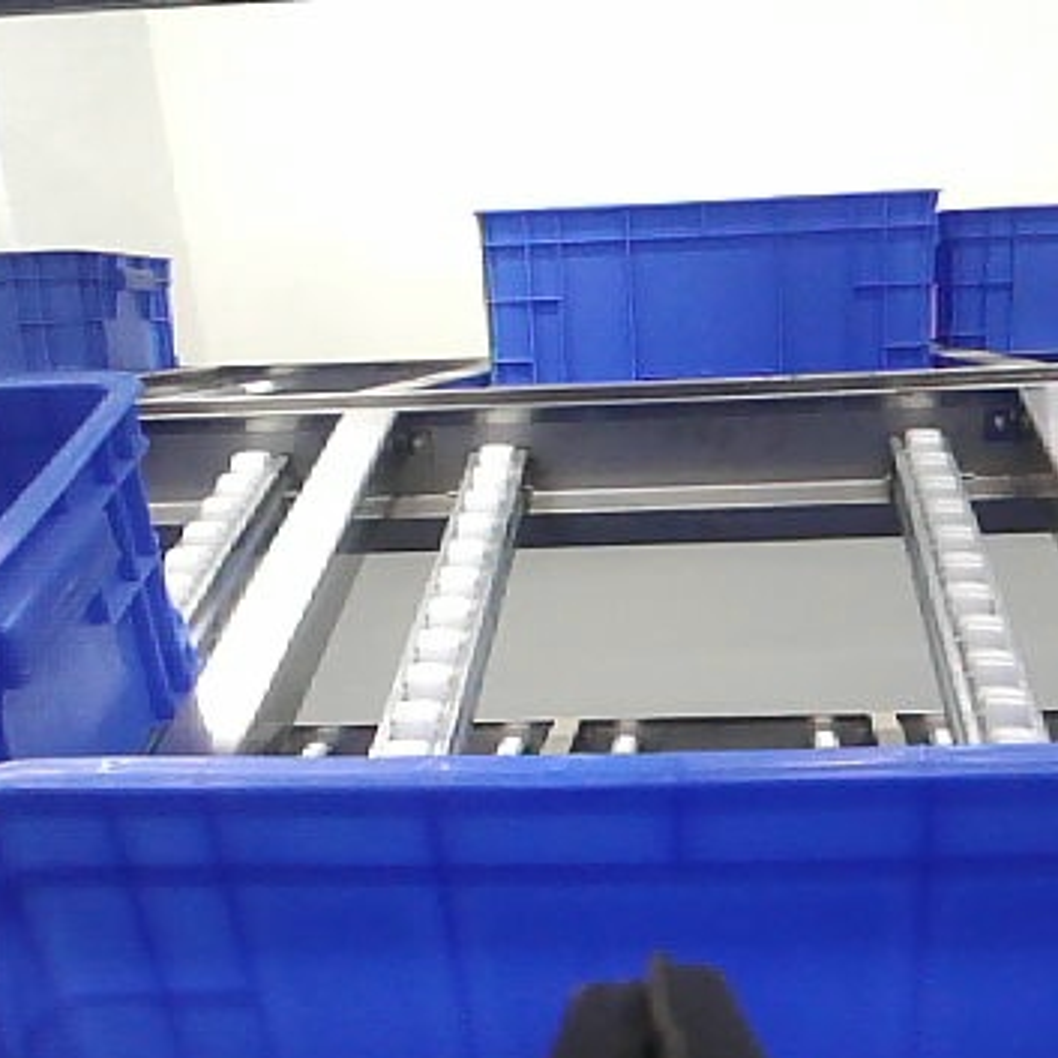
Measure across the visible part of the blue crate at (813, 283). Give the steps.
Actual span: about 41.6 cm
Edge pixels: (490, 300), (930, 278)
Apparent span = sqrt((930 - 490)^2 + (300 - 278)^2) = 441 px
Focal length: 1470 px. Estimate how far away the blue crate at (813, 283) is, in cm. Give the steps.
Depth = focal length * actual span / apparent span = 1470 * 41.6 / 441 = 138.7 cm
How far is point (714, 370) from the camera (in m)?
1.43
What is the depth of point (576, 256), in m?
1.40
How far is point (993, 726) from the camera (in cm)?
70.8
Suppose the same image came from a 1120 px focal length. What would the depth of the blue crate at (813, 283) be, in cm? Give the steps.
Depth = focal length * actual span / apparent span = 1120 * 41.6 / 441 = 105.7 cm
